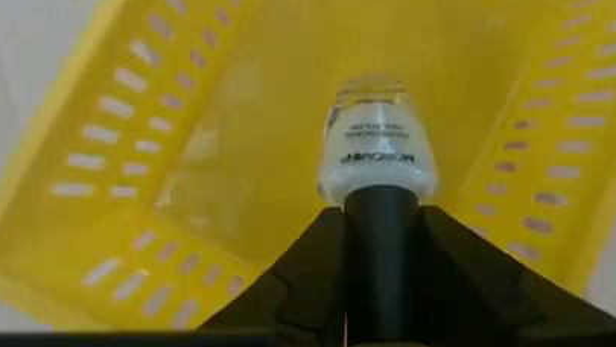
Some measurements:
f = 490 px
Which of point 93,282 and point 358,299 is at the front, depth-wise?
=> Point 358,299.
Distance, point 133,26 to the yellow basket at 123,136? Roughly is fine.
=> 3 centimeters.
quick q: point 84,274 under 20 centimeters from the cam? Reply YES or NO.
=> YES.
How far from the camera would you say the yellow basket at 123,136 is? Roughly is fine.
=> 13 centimeters.
